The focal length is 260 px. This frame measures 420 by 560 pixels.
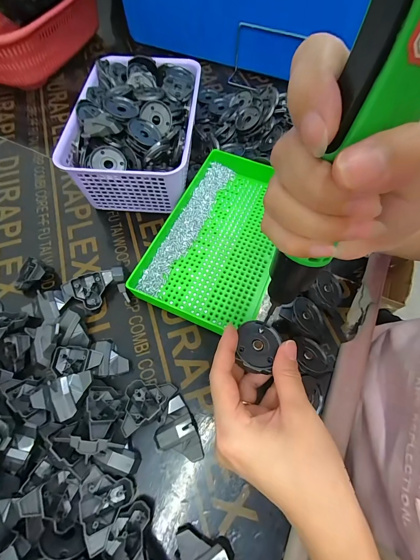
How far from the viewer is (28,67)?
463mm

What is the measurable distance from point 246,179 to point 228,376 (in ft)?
0.991

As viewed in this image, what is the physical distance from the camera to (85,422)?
0.830 ft

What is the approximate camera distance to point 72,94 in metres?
0.514

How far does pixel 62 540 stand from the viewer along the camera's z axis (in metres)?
0.216

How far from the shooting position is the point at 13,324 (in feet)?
0.963

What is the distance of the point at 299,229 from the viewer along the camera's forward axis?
132 mm

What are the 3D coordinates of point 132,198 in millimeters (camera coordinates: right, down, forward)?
(-105, -110, 356)

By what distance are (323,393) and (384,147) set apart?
0.247 metres

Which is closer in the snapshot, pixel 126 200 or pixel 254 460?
pixel 254 460

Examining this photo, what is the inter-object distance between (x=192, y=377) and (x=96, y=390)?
0.326 ft

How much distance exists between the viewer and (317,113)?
0.095 meters

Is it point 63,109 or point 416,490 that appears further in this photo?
point 63,109

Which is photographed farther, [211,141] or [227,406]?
[211,141]

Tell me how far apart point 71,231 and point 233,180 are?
24.6 cm

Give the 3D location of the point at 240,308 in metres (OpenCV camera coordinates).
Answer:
(0.036, 0.033, 0.312)

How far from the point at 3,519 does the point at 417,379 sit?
35.6 centimetres

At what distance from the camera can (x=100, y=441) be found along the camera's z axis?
0.235m

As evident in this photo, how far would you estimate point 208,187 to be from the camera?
380mm

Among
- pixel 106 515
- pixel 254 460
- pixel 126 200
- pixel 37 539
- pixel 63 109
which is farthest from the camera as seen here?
pixel 63 109

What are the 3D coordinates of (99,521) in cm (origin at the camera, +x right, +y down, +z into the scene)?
(-9.5, 20.8, 22.8)

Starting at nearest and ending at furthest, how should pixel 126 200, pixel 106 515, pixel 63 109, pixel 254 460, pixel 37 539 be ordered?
pixel 254 460, pixel 37 539, pixel 106 515, pixel 126 200, pixel 63 109

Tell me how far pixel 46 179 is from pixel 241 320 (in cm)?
37.2
